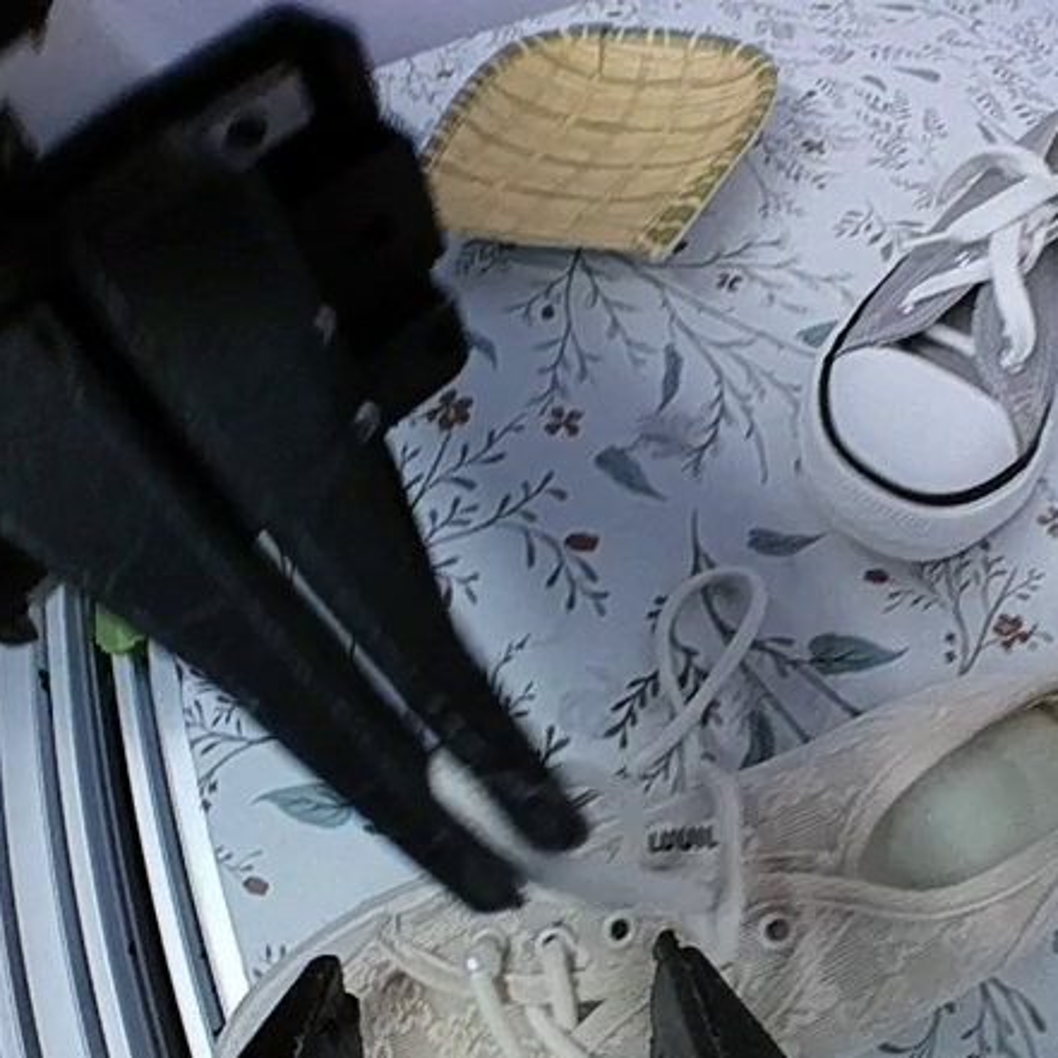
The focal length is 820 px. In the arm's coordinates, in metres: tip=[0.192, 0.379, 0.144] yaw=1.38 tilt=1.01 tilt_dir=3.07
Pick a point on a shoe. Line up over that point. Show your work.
Shoe: pixel (929, 409)
Spot straight below the gripper: (573, 1002)
Error right in the image ≈ 0.121 m
Error up in the image ≈ 0.154 m
Image right, in the arm's axes = (cos(yaw), sin(yaw)) = (cos(1.38), sin(1.38)) = (0.190, 0.982)
Image up, in the arm's axes = (-sin(yaw), cos(yaw)) = (-0.982, 0.190)
Move = error right × image right + error up × image up = 0.121 × (0.190, 0.982) + 0.154 × (-0.982, 0.190) = (-0.128, 0.148) m
Goal = tip + move = (0.192, 0.379) + (-0.128, 0.148) = (0.064, 0.527) m
Length of the move = √((-0.128)² + 0.148²) = 0.196 m
Lined up before the move (within 0.02 m)? 0.196 ≥ 0.02, so no
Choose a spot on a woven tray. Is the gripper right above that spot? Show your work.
Woven tray: pixel (593, 137)
Spot straight below the gripper: (573, 1002)
Error right in the image ≈ 0.036 m
Error up in the image ≈ 0.397 m
Image right, in the arm's axes = (cos(yaw), sin(yaw)) = (cos(1.38), sin(1.38)) = (0.190, 0.982)
Image up, in the arm's axes = (-sin(yaw), cos(yaw)) = (-0.982, 0.190)
Move = error right × image right + error up × image up = 0.036 × (0.190, 0.982) + 0.397 × (-0.982, 0.190) = (-0.383, 0.111) m
Goal = tip + move = (0.192, 0.379) + (-0.383, 0.111) = (-0.191, 0.490) m
Length of the move = √((-0.383)² + 0.111²) = 0.399 m
Lined up (within 0.02 m)? 0.399 ≥ 0.02, so no
